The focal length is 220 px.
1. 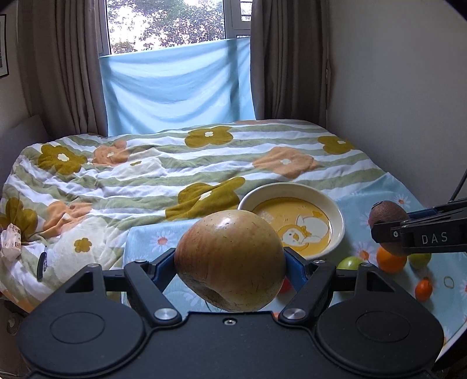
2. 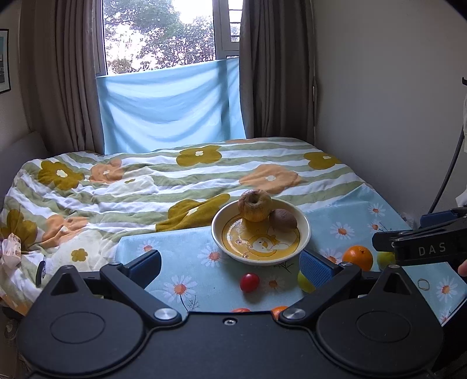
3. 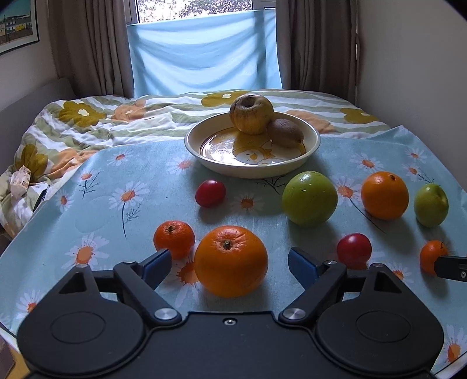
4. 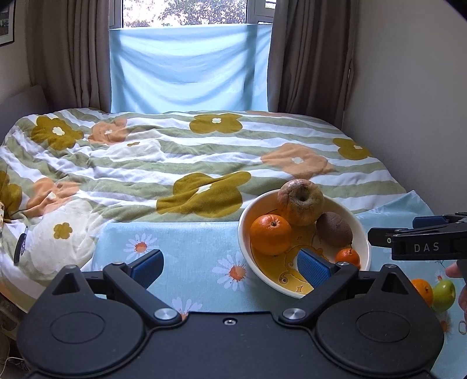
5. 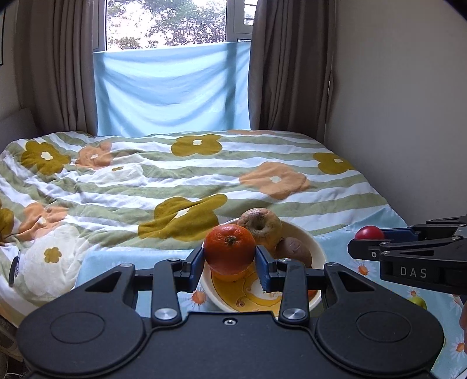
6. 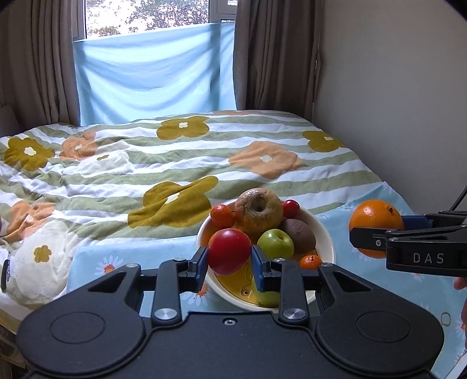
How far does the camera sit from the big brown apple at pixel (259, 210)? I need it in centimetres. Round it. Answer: Maybe 30 centimeters.
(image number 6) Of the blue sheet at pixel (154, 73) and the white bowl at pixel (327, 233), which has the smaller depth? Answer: The white bowl is nearer the lens.
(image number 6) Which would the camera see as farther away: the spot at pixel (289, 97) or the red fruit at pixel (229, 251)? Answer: The spot at pixel (289, 97) is farther.
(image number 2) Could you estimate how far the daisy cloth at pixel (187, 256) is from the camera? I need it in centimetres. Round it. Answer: The camera is 41 centimeters from the daisy cloth at pixel (187, 256).
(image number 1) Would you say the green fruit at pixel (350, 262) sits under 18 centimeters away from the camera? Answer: No.
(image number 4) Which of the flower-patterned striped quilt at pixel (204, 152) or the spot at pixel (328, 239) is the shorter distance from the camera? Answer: The spot at pixel (328, 239), by the look of it.
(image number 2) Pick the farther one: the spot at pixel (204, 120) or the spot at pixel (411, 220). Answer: The spot at pixel (204, 120), by depth.
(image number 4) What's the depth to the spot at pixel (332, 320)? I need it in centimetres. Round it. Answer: Somewhere near 5 centimeters.
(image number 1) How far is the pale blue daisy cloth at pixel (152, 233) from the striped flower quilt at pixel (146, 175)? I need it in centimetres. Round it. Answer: Around 59 centimeters, point to point.
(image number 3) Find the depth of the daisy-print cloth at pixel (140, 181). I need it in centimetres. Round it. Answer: 29 centimeters from the camera.
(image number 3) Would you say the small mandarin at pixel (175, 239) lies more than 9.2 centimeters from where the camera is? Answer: Yes.
